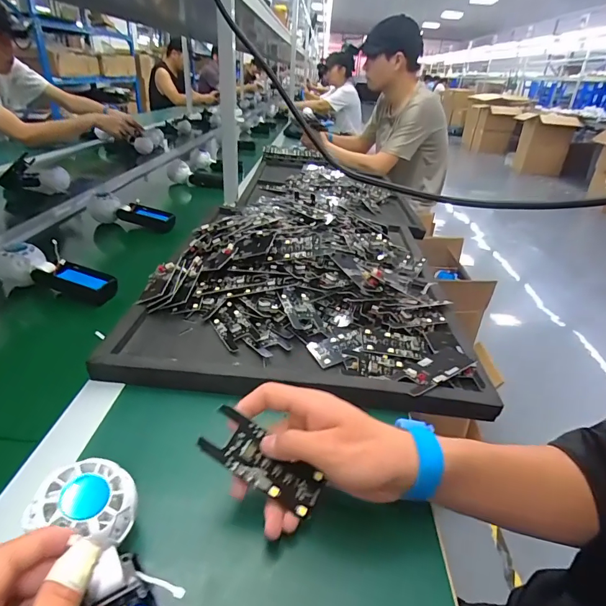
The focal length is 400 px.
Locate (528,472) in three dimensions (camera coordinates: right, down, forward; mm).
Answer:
(177, 133, 315)

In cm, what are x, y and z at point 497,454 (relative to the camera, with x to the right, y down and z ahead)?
(15.4, 12.0, 31.8)

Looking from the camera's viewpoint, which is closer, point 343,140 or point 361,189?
point 361,189

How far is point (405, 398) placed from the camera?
409mm

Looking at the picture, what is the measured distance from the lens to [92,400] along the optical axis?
15.68 inches

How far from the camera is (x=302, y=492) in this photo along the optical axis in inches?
11.96

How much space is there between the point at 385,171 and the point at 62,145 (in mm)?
1159

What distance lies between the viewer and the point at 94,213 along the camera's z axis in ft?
2.598

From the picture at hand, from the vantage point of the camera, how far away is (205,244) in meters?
0.638

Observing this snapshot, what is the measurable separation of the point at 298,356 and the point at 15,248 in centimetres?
43.3

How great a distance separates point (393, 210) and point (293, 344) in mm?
632

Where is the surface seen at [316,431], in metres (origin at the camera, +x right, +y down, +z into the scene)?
(0.010, 0.093, 0.290)

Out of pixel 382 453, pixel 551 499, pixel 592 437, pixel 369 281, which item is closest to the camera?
pixel 382 453

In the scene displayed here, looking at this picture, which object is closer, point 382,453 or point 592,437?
point 382,453

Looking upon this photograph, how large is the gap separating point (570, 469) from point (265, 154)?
1201 millimetres

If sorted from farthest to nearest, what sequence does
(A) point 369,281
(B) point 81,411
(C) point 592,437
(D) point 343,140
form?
(D) point 343,140, (A) point 369,281, (B) point 81,411, (C) point 592,437

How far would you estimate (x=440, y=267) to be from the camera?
1265mm

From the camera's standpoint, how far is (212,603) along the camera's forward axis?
0.259 meters

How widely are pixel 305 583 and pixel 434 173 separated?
1522mm

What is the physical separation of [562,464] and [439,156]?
1.388 metres

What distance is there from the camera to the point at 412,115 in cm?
132.9

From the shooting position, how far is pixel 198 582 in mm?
268

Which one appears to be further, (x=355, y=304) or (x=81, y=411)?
(x=355, y=304)
